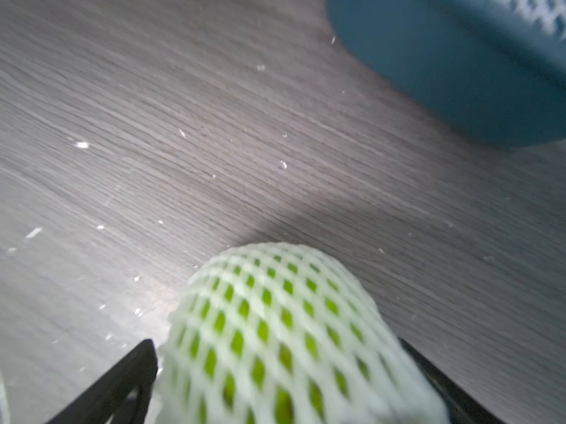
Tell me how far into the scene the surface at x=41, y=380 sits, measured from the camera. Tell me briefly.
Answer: About 13.6cm.
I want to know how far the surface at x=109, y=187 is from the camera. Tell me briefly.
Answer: About 13.8cm from the camera.
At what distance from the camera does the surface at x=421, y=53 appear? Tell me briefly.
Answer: Looks like 9.1cm.
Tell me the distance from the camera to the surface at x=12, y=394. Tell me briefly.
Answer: Estimated at 13.7cm.
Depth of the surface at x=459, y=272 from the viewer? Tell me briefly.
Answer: About 12.7cm.
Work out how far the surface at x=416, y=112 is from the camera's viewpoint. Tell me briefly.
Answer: Depth: 13.0cm.
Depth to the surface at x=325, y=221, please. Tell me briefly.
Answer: Roughly 13.1cm from the viewpoint.
